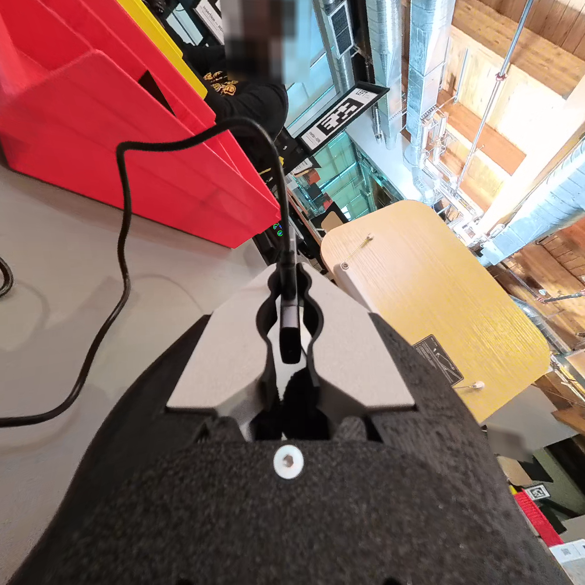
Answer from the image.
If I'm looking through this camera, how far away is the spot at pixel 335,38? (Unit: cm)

411.7 cm

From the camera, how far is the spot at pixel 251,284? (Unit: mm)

114 mm

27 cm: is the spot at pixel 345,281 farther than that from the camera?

Yes

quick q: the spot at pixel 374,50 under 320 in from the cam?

Yes

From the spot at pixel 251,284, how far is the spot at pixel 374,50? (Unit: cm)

501.4 cm

